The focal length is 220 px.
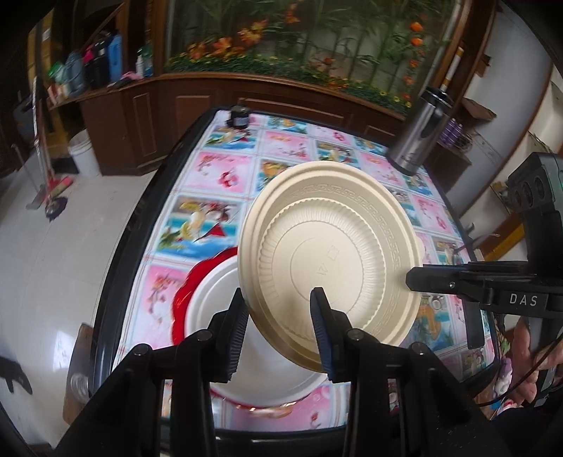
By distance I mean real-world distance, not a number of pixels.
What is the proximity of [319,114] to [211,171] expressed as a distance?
1.089 m

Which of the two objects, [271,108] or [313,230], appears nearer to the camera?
[313,230]

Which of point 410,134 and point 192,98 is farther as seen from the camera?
point 192,98

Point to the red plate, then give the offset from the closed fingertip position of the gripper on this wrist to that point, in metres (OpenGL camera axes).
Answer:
[182,295], offset (-0.115, -0.034, -0.098)

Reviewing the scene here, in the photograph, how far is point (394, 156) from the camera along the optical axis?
1.972 ft

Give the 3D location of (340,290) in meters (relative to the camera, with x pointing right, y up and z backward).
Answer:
(0.047, -0.043, -0.163)

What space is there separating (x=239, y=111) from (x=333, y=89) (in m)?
0.941

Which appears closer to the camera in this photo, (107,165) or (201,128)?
(201,128)

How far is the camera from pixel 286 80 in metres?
1.049

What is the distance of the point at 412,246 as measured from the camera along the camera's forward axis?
15.7cm

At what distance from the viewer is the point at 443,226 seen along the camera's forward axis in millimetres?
501

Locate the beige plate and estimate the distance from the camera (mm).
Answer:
(331, 260), 168 mm

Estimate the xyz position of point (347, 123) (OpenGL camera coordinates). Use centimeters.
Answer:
(44.2, 76.1, -126.0)

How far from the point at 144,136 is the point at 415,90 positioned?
194.5 cm

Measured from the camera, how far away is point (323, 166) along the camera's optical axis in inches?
5.80

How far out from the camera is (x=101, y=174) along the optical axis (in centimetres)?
129.4

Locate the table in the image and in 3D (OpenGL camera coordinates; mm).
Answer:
[217,169], at (-135, 146, -435)

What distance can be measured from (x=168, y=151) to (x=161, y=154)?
57 mm

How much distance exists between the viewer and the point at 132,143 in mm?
1140

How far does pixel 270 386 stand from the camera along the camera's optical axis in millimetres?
166
